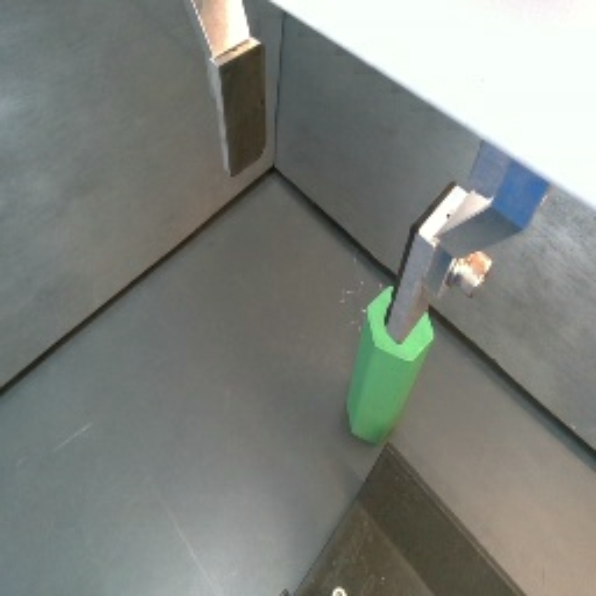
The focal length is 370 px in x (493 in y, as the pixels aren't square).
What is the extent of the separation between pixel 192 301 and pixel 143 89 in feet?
0.525

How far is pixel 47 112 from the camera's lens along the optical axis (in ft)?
1.013

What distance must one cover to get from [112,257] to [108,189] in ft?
0.154

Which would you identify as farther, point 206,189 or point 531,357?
point 206,189

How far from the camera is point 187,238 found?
0.387 metres

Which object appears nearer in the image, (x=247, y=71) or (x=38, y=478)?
(x=247, y=71)

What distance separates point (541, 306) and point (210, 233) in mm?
310

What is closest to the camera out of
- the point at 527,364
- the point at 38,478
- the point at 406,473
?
the point at 406,473

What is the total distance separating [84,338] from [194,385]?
11.1 cm

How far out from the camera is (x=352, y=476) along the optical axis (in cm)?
27.6

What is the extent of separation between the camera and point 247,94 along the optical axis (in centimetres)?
12.6

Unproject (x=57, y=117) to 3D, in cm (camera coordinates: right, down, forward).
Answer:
(-20.3, -11.9, 31.3)

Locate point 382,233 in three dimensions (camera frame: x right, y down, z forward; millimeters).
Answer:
(91, -49, 360)

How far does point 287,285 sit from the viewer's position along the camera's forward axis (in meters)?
0.359

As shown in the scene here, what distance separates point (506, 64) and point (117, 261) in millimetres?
346

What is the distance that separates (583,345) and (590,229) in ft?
0.221

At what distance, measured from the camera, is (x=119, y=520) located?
262mm

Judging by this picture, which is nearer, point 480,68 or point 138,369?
point 480,68

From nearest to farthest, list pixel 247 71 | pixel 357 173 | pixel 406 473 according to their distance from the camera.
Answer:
pixel 247 71 < pixel 406 473 < pixel 357 173

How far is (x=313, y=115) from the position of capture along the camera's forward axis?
15.78 inches

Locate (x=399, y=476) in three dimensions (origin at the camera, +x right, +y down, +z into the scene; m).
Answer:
(0.073, 0.088, 0.244)

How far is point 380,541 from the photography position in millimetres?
250

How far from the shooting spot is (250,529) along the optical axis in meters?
0.259
